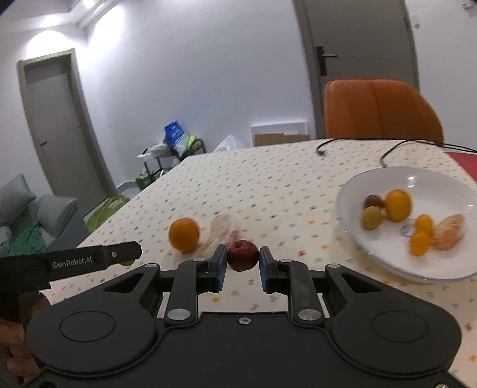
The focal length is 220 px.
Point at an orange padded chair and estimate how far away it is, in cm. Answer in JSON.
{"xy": [379, 110], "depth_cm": 60.5}
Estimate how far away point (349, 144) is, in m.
0.489
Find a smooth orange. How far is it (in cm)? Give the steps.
Pixel: (184, 233)
Edge pixels: (180, 218), (187, 252)
Apparent size = √((187 - 180)² + (252 - 218)²) = 35 px
Real size ≈ 4.3 cm
Distance = focal length × real size / apparent size = 220 × 4.3 / 35 = 27.0 cm
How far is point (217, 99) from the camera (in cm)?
177.3
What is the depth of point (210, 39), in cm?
150.3
